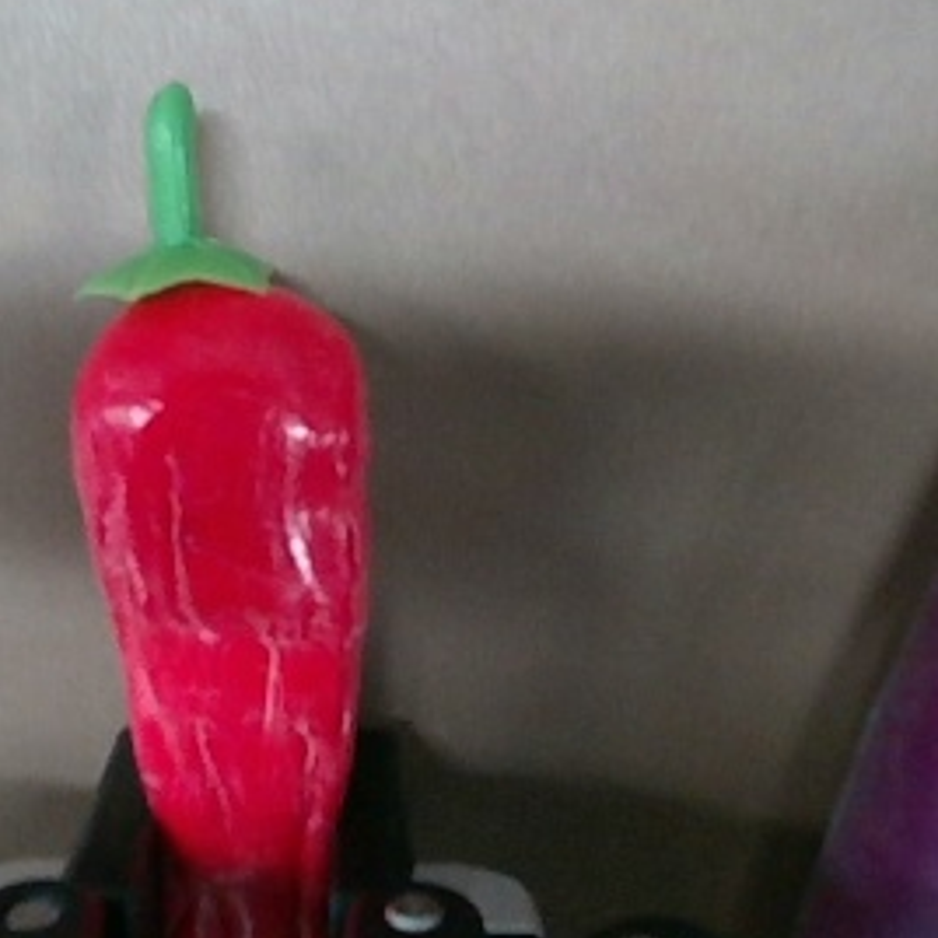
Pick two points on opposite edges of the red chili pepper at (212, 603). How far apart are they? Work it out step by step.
Actual size ≈ 2.5 cm
Edges: (110, 603), (365, 603)
Size in pixels = 365 - 110 = 255 px
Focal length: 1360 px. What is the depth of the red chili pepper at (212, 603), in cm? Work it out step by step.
Depth = focal length * actual size / size in pixels = 1360 * 2.5 / 255 = 13.3 cm
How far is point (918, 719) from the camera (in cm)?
13.7
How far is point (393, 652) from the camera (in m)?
0.16
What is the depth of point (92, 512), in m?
0.13
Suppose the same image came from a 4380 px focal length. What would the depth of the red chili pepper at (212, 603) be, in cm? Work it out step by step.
Depth = focal length * actual size / size in pixels = 4380 * 2.5 / 255 = 42.9 cm
